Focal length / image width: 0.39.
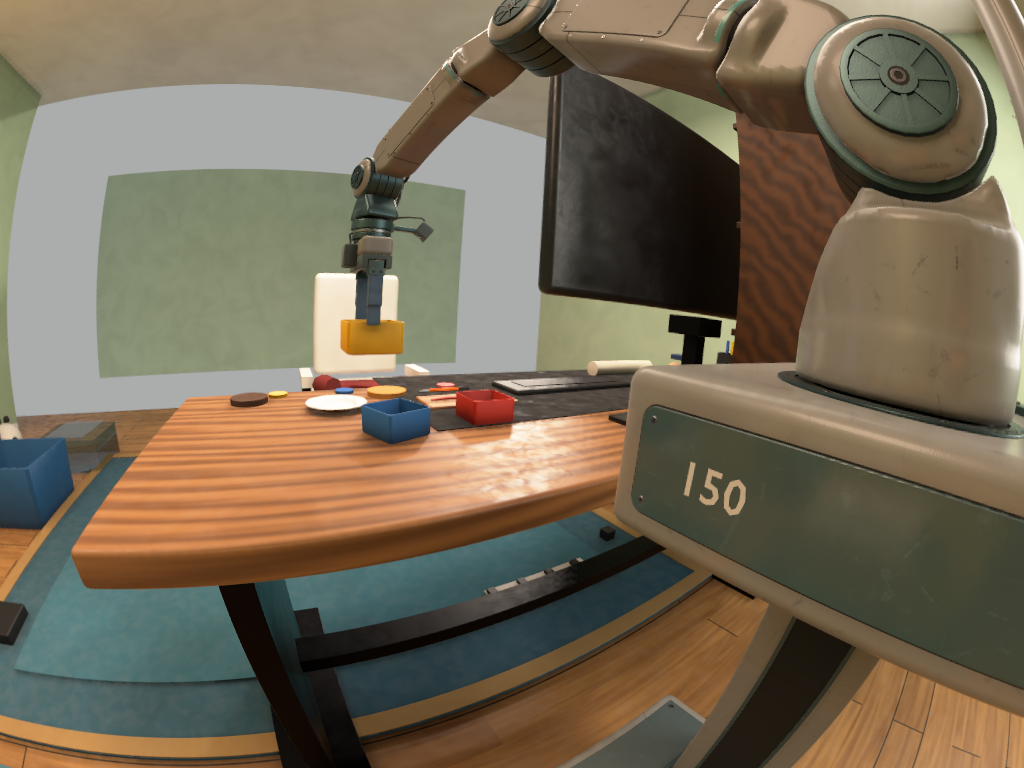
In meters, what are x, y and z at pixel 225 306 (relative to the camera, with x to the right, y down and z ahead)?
(-4.116, -1.114, 4.717)

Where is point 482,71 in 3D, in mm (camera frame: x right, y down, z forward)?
(-35, -367, 375)

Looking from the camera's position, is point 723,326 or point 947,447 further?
point 723,326

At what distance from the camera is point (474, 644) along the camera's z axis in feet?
3.332

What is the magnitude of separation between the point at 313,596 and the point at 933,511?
1.462 metres

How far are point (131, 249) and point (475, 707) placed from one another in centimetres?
666.7

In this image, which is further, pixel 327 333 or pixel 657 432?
pixel 327 333

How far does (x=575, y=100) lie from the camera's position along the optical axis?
585 mm

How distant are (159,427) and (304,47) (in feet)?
10.460

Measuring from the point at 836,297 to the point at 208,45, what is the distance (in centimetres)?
369.8

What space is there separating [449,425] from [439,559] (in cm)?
92.3

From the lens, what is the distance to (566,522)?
1.792 m

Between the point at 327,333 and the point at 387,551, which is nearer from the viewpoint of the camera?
the point at 387,551

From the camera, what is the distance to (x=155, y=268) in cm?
399.2

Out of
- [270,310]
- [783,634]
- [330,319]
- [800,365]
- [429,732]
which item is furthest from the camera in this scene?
[270,310]

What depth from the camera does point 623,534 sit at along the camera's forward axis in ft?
5.541

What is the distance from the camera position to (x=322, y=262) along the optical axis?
5380mm

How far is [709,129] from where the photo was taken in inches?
90.49

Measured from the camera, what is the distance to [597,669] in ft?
3.085

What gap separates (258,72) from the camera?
216.0 centimetres

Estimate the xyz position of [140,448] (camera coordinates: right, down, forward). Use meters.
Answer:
(-2.612, 0.454, 1.962)

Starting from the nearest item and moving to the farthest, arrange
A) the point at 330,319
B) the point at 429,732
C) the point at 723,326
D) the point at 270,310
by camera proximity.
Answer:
1. the point at 429,732
2. the point at 330,319
3. the point at 723,326
4. the point at 270,310

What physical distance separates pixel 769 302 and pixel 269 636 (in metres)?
1.001
